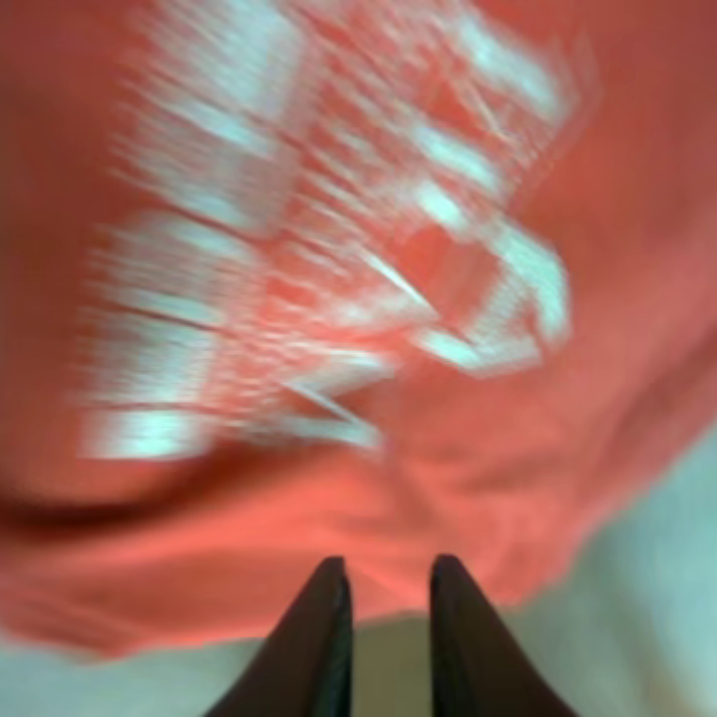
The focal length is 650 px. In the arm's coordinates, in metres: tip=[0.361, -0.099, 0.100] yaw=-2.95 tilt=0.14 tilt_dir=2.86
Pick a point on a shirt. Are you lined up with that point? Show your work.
Shirt: pixel (415, 299)
Where the gripper would land: (348, 299)
Gap right in the picture ≈ 0.019 m
Gap up in the picture ≈ -0.002 m
Picture right, in the arm's axes = (cos(yaw), sin(yaw)) = (cos(-2.95), sin(-2.95)) = (-0.982, -0.190)
Picture up, in the arm's axes = (-sin(yaw), cos(yaw)) = (0.190, -0.982)
Move = gap right × picture right + gap up × picture up = 0.019 × (-0.982, -0.190) + (-0.002) × (0.190, -0.982) = (-0.019, -0.002) m
Target = tip + move = (0.361, -0.099) + (-0.019, -0.002) = (0.342, -0.101) m
Distance to move = √((-0.019)² + (-0.002)²) = 0.019 m
Lined up (within 0.02 m)? 0.019 < 0.02, so yes
